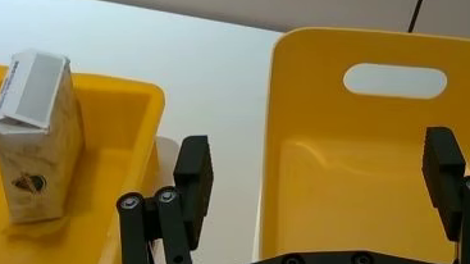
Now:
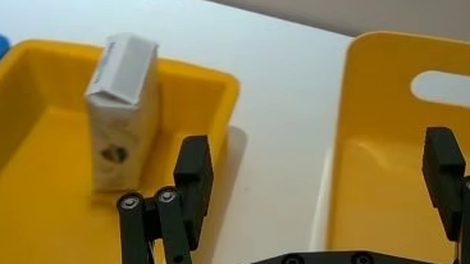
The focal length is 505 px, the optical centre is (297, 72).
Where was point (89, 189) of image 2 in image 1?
[5, 222]
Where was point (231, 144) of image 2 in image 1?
[161, 157]
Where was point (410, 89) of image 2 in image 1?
[343, 83]
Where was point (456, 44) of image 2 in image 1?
[386, 34]
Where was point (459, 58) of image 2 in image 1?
[389, 49]
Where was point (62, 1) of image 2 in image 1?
out of view
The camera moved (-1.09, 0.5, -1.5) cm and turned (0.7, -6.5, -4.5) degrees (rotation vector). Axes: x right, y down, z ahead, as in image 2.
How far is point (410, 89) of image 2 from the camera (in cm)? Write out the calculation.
Same point in image 1: (343, 83)
Lens distortion: small
Without the rotation = (343, 83) rotated by (-0.7, 6.5, 4.5) degrees = (400, 95)
Disparity in x = 400 − 410 = -10 px
Pixels from centre = 400 − 297 = 103 px
Depth = (focal length × move right − pixels from centre × move ahead) ÷ disparity = (505 × (-1.09) − 103 × (-1.5)) ÷ (-10) = (-550.45 − (-154.5)) ÷ (-10) = -395.95 ÷ (-10) = 39.6 cm
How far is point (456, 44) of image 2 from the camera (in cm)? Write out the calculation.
Same point in image 1: (386, 34)
Lens distortion: small
Without the rotation = (386, 34) rotated by (-0.7, 6.5, 4.5) degrees = (449, 49)
Disparity in x = 449 − 456 = -7 px, too small to triangulate
Estimated depth ≈ 37.2 cm
